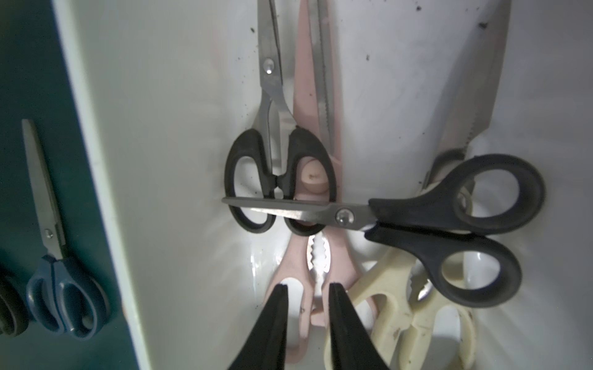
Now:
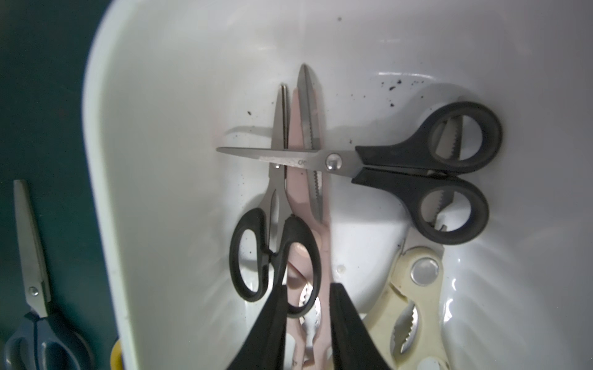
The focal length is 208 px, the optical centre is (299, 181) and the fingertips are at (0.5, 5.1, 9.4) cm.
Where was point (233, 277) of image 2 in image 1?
[233, 211]
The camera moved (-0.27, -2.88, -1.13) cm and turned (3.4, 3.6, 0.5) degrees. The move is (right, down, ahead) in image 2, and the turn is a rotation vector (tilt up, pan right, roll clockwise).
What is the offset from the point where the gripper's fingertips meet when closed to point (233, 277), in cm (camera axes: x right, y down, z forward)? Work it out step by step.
Same point in image 1: (233, 211)
Lens distortion: small, but non-square pixels can throw off triangulation
Estimated depth ~ 12.5 cm
Right of the camera ~ -4.0 cm
Down from the camera ~ 5.4 cm
Offset = (right, down, depth) - fingertips = (-4.0, 5.4, 12.5) - (0.5, 5.1, 9.4) = (-4.5, 0.3, 3.1) cm
Would closing now pinch that exact spot? no
